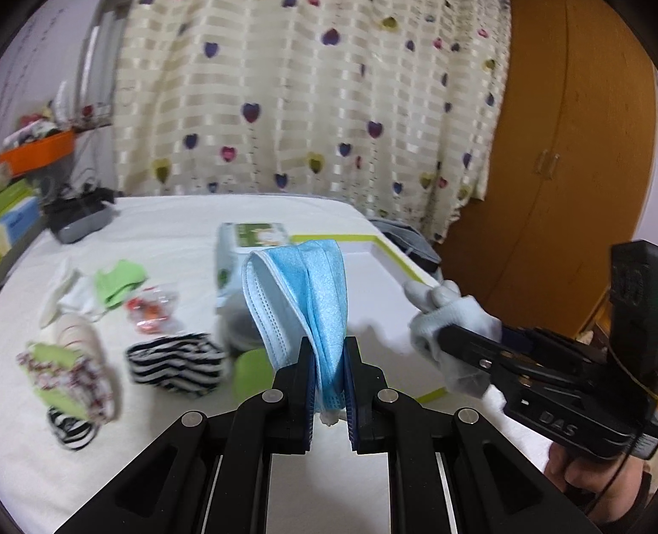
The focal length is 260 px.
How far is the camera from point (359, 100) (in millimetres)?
688

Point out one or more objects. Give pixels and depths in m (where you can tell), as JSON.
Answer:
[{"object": "folded blue face mask", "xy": [301, 294], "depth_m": 0.117}, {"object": "tissue box", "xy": [250, 247]}, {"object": "green cloth", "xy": [115, 281], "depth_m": 0.240}]

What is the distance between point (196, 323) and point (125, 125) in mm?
568

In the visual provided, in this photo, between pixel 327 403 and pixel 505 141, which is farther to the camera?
pixel 505 141

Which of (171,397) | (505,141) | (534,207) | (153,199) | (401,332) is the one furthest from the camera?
(505,141)

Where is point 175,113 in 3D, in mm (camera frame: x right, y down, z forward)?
(-395, -406, 511)

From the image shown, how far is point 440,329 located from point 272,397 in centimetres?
11.7

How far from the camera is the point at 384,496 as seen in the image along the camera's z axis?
14.0 cm

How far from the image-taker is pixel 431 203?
3.403ft

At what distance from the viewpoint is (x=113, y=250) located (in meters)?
0.315

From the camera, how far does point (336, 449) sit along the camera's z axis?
0.172 meters

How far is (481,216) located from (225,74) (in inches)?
41.42

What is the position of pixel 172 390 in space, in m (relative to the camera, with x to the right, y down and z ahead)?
(-0.132, 0.102, 0.174)

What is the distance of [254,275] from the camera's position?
4.52 inches

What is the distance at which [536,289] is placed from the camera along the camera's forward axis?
2.365ft

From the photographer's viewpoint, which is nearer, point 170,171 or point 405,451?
point 405,451

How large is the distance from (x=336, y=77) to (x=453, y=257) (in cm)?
87.8

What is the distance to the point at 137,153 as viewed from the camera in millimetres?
491
